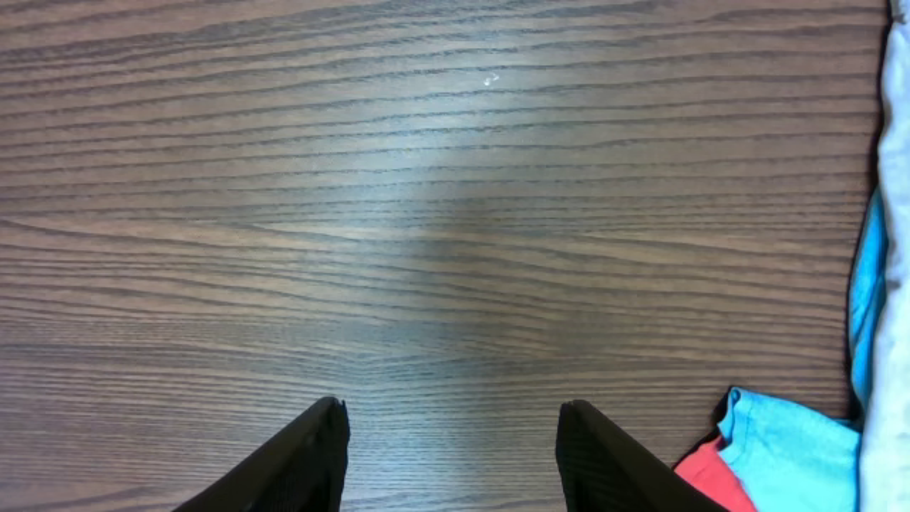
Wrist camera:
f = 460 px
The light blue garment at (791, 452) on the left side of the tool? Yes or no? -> no
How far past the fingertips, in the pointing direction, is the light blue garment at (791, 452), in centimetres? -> 12.1 centimetres
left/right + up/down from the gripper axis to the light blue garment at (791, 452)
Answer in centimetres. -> 19.4 centimetres right, 14.1 centimetres down
